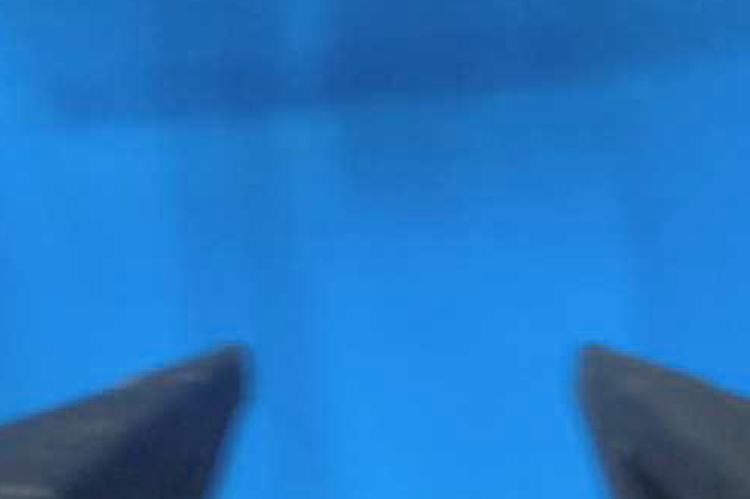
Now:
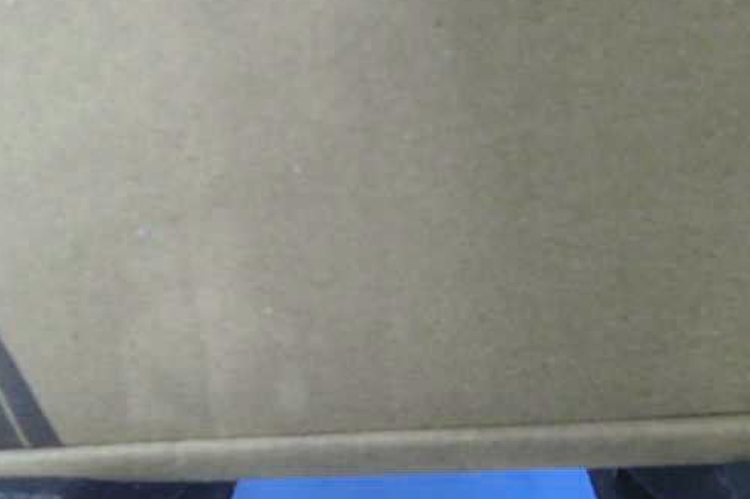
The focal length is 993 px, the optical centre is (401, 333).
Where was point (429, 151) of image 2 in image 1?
out of view
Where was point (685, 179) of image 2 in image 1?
out of view
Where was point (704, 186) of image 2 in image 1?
out of view
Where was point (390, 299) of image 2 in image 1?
out of view
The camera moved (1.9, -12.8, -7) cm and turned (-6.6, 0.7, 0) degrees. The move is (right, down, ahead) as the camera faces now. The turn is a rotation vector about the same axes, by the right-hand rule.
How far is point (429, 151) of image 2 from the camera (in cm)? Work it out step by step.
In image 1: out of view, so can't triangulate
Depth by eye ~ 8.7 cm
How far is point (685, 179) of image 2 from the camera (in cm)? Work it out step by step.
In image 1: out of view, so can't triangulate
Depth by eye ~ 8.7 cm
